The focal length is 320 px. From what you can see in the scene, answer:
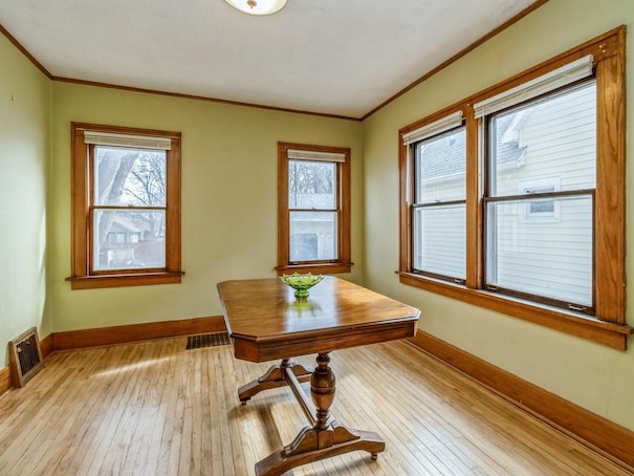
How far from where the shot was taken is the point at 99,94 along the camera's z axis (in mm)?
3236

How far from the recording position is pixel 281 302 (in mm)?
1901

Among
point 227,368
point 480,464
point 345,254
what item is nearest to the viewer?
point 480,464

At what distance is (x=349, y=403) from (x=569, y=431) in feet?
4.29

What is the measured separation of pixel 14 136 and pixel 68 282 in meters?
1.41

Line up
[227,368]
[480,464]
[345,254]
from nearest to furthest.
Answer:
[480,464] < [227,368] < [345,254]

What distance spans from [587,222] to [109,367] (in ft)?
12.3

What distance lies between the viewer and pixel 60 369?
2769 mm

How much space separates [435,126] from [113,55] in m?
2.85

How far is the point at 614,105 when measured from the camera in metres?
1.67

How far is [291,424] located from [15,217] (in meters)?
2.63

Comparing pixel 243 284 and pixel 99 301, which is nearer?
pixel 243 284

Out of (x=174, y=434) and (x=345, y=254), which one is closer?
(x=174, y=434)

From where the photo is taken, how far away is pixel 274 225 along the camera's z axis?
388 centimetres

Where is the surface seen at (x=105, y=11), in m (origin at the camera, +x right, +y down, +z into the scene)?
(-1.41, -1.51, 2.14)

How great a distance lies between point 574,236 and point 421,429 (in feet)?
4.93

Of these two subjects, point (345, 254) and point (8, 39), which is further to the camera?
point (345, 254)

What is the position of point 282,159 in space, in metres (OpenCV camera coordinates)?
(-0.42, -0.95, 3.90)

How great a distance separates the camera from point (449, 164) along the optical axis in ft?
9.69

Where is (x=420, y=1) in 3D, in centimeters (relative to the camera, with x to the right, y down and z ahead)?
(66, -151, 204)

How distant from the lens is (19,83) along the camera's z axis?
2567 mm

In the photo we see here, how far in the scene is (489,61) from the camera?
2398 mm

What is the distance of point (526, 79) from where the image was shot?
83.7 inches
